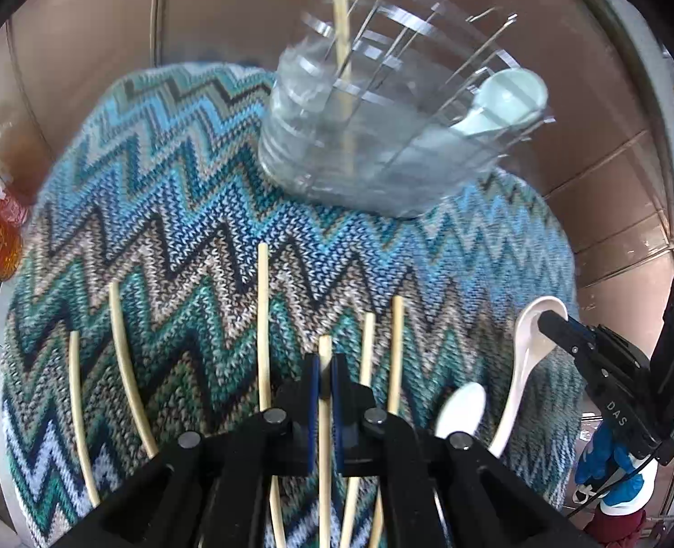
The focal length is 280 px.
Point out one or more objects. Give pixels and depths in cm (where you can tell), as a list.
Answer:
- zigzag knit mat [185, 218]: 14.5 cm
- bamboo chopstick [324, 459]: 12.4 cm
- clear slotted utensil holder [374, 129]
- pale blue spoon [506, 102]: 10.3 cm

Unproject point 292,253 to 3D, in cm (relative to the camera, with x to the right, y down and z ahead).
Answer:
(-2.6, -1.2, 16.4)

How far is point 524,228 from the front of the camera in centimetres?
27.7

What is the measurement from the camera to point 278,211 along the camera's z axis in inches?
6.70

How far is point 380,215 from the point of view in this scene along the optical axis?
19.9cm

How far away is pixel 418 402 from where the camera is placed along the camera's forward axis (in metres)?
0.163

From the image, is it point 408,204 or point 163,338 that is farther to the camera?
point 408,204

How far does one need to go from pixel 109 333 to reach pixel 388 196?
0.616 feet

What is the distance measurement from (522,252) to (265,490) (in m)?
0.315

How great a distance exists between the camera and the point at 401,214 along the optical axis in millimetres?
200

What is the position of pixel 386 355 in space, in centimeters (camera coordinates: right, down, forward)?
(3.1, 5.0, 16.6)

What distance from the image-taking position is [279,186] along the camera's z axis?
173 mm

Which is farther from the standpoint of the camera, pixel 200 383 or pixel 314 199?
pixel 314 199

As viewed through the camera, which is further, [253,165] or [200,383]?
[253,165]

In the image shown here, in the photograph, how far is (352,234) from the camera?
18.4 cm

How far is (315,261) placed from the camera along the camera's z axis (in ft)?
0.552

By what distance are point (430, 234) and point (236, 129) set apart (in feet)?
0.562

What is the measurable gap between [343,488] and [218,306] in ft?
0.420
